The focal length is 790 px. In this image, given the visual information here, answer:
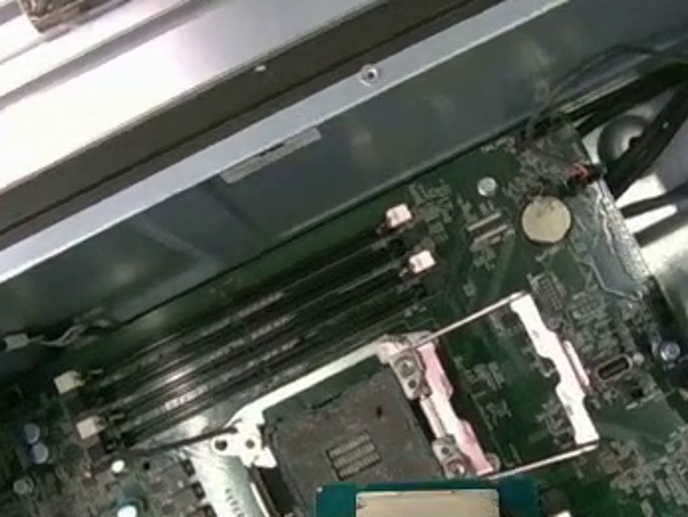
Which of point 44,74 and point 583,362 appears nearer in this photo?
point 583,362

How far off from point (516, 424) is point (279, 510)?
0.334ft

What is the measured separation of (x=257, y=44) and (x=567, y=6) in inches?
7.89

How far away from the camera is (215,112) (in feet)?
0.605

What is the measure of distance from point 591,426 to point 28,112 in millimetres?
285

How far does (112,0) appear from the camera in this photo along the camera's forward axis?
373 mm

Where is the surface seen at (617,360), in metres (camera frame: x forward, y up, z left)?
(0.303, -0.040, -0.108)

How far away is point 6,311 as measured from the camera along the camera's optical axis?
0.851ft

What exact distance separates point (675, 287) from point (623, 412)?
0.197ft

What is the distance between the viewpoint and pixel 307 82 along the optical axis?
185 mm

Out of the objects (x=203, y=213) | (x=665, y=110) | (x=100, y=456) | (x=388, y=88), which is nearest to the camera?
(x=388, y=88)

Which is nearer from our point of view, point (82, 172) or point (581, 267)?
point (82, 172)

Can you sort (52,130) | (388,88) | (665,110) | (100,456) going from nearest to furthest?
(388,88) < (100,456) < (665,110) < (52,130)

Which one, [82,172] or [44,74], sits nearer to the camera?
[82,172]

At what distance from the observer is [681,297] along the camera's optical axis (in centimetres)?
33.0

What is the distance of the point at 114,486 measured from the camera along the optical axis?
0.324 m

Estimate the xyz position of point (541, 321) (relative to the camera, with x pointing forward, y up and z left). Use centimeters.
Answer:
(32.0, -2.6, -8.1)

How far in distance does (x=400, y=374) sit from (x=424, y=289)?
3.6cm

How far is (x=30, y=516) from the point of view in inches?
12.79

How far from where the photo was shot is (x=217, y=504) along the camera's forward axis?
0.320 metres

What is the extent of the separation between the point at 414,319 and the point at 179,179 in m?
0.160

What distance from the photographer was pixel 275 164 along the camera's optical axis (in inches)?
9.28

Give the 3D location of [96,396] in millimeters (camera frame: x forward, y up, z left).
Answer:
(318, -55, 99)
